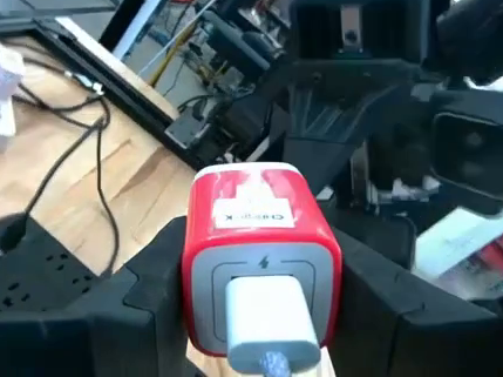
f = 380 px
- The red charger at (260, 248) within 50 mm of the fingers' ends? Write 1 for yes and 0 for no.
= 1
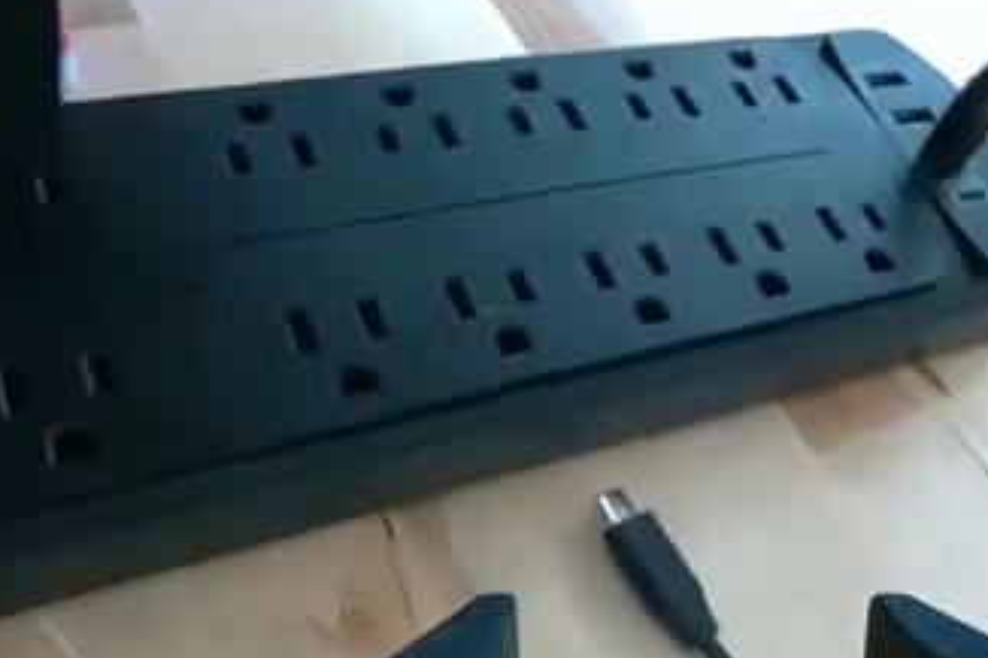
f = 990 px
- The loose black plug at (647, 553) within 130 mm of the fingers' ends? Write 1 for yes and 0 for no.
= 1
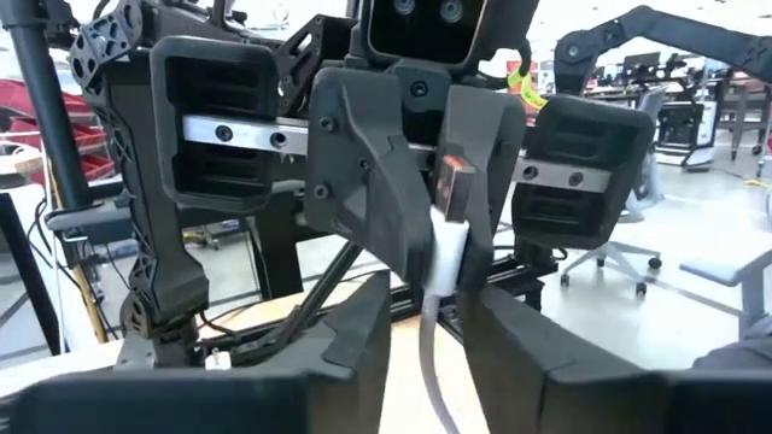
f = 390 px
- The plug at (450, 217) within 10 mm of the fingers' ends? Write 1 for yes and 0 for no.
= 0
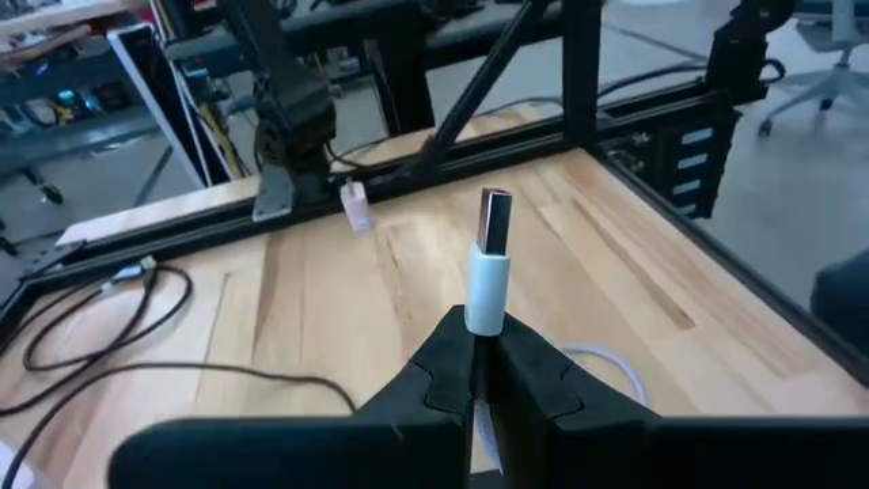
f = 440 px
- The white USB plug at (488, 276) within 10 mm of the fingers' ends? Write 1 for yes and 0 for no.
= 0
